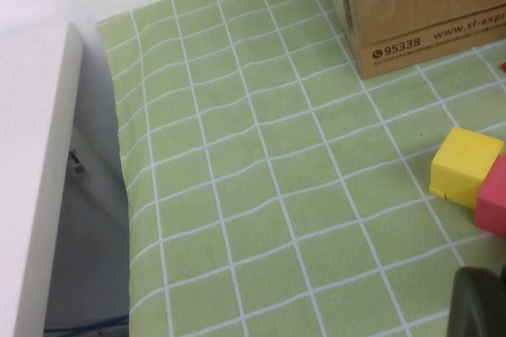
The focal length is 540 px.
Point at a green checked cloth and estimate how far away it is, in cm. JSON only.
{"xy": [295, 251], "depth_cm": 37.5}
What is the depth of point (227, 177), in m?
0.428
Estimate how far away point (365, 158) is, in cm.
41.3
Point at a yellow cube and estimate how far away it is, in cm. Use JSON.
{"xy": [467, 155], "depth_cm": 35.4}
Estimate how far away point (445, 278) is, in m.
0.343
